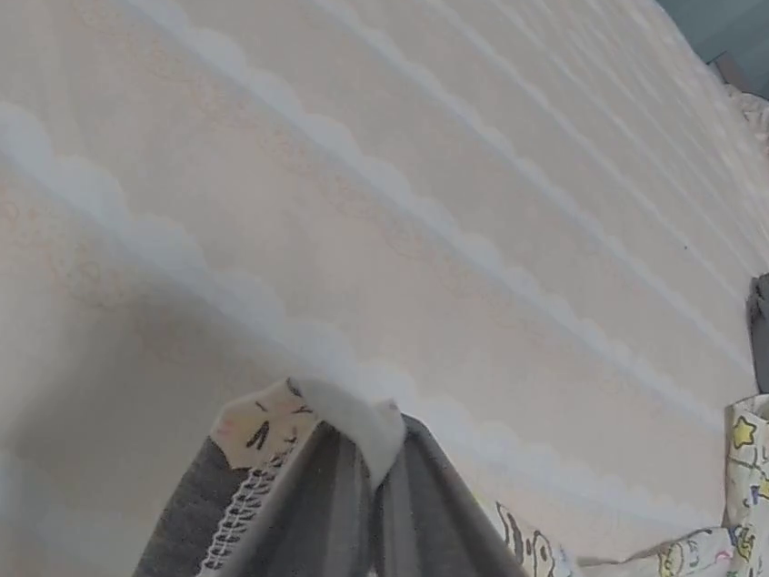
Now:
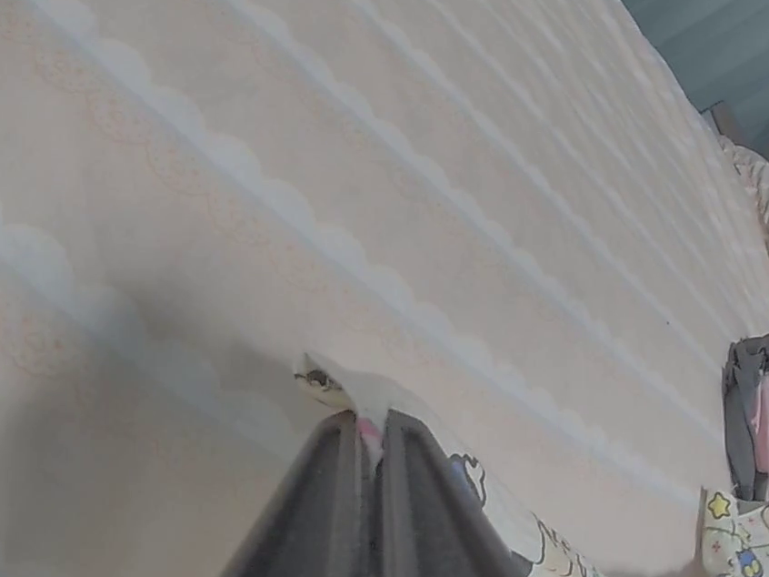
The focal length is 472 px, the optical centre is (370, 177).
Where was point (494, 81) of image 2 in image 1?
[485, 5]
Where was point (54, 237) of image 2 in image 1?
[33, 113]
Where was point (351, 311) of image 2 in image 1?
[345, 198]
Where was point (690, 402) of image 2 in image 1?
[715, 328]
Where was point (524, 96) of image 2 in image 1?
[517, 20]
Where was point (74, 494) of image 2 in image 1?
[42, 370]
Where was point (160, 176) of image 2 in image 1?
[142, 62]
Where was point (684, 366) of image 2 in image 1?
[705, 292]
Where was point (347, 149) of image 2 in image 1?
[335, 50]
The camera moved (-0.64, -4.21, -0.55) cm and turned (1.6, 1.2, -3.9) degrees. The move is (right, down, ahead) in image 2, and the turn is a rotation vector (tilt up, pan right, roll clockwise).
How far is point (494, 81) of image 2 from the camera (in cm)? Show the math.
In image 1: (485, 5)
Lens distortion: too large to triangulate
Depth: about 35.7 cm
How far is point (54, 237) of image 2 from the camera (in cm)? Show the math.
In image 1: (33, 113)
Lens distortion: too large to triangulate
Depth: about 13.1 cm
